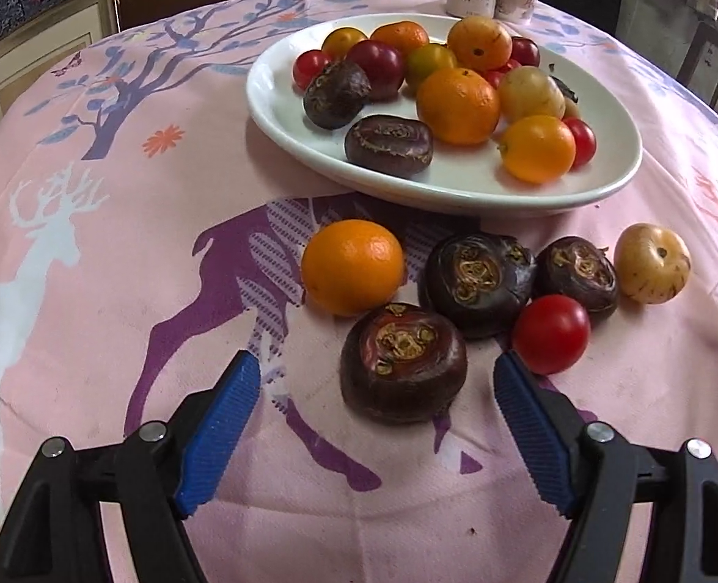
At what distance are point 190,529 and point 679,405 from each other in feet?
0.648

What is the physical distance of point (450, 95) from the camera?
167 mm

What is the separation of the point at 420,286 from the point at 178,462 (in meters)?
0.109

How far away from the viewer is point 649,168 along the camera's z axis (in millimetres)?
197

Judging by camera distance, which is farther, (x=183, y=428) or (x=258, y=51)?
(x=258, y=51)

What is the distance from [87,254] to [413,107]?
216 millimetres

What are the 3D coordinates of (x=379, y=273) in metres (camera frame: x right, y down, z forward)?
(0.007, -0.006, 0.126)

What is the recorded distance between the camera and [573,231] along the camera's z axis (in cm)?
16.8

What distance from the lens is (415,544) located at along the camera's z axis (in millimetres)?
99

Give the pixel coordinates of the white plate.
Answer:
[284,115]

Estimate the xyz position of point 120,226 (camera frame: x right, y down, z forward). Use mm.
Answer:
(-131, -32, 173)

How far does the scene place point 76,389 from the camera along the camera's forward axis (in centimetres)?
12.3

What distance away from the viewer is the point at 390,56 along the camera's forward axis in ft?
0.645

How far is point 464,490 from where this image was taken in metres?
0.109

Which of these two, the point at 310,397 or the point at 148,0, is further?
the point at 148,0

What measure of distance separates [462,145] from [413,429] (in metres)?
0.152

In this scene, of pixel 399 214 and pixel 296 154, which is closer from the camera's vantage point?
pixel 296 154

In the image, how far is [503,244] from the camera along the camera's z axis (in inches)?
5.47
